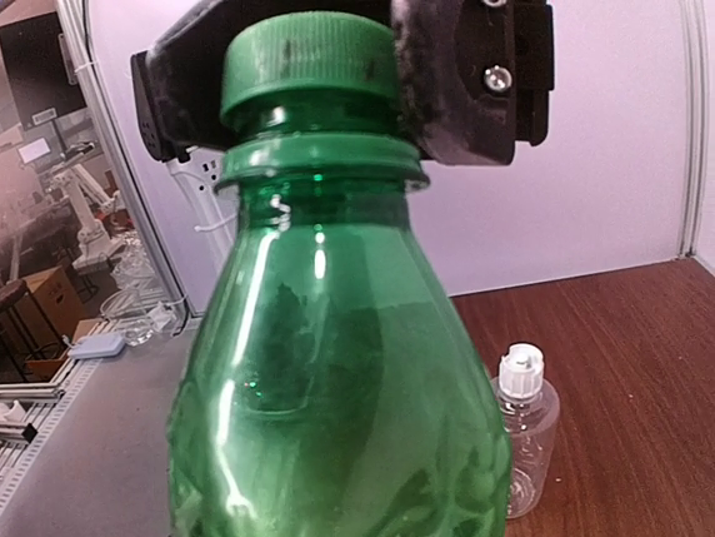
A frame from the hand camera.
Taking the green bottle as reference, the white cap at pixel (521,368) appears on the right side in the photo.
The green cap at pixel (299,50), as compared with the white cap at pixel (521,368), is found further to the left in the image.
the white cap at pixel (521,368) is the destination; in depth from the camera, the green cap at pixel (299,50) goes farther
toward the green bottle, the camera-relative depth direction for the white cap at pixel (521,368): closer
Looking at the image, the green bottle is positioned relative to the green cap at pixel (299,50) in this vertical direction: down.
